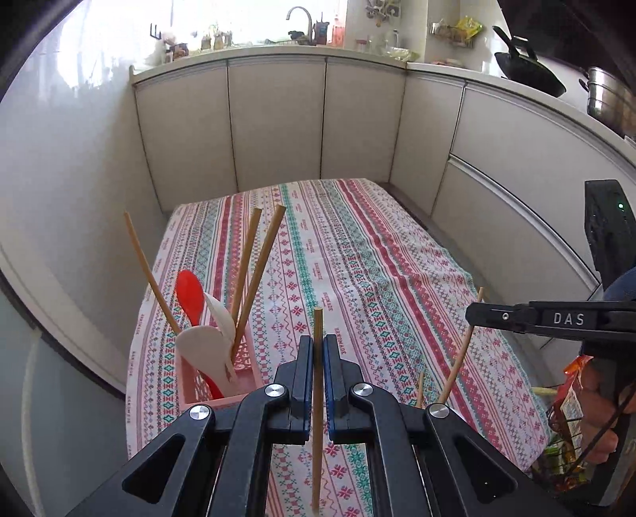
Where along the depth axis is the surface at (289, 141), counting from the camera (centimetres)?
96.5
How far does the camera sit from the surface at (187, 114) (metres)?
0.724
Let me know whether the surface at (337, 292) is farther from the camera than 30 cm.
yes
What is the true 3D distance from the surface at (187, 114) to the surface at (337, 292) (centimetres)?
95.9
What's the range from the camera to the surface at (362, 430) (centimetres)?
6.7
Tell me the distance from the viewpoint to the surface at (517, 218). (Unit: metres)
0.574
